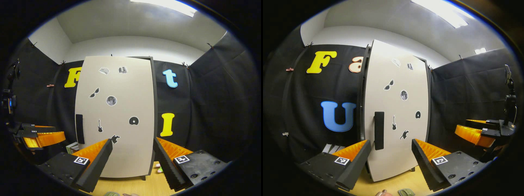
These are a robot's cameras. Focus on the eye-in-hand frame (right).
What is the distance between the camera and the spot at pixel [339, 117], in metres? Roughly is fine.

0.64 metres

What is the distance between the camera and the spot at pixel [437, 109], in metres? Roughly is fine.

1.14 metres

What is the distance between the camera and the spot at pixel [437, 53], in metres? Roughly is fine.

2.14 metres

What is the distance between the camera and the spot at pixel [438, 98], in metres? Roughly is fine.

1.16 metres

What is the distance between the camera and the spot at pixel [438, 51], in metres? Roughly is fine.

2.13 metres

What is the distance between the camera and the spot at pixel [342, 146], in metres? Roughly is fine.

0.44 metres

